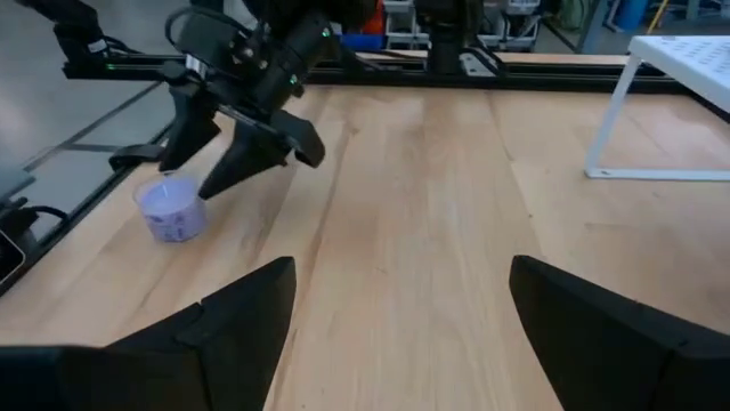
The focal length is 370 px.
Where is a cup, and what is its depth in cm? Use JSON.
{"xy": [171, 204], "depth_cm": 30.5}
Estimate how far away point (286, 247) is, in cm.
31.4
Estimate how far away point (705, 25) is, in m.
2.848
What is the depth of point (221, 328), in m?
0.065
